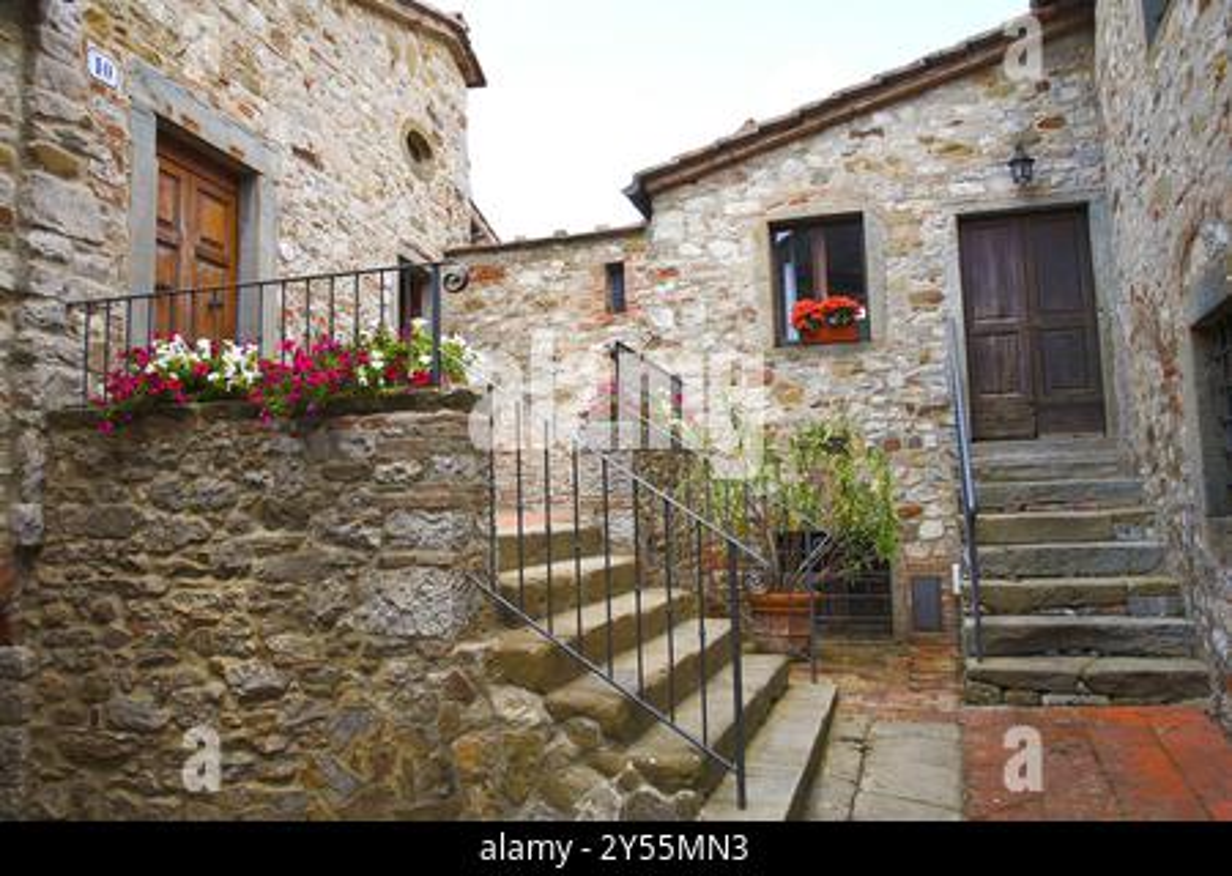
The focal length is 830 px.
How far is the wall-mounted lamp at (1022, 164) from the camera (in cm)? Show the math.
Edge pixels: (1022, 142), (1020, 186)
Real size ≈ 33.8 cm
Size in pixels = √((1022 − 1020)² + (186 − 142)²) = 44 px
Depth = focal length × real size / size in pixels = 830 × 33.8 / 44 = 637.6 cm
